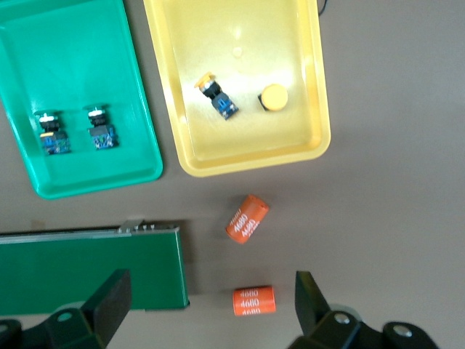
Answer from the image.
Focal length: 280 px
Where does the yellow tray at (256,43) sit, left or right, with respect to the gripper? right
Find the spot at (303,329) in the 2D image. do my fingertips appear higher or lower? higher
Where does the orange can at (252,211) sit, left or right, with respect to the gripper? right
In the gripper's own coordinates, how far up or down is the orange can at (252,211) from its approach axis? down: 42 mm
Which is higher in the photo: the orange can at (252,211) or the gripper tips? the orange can at (252,211)
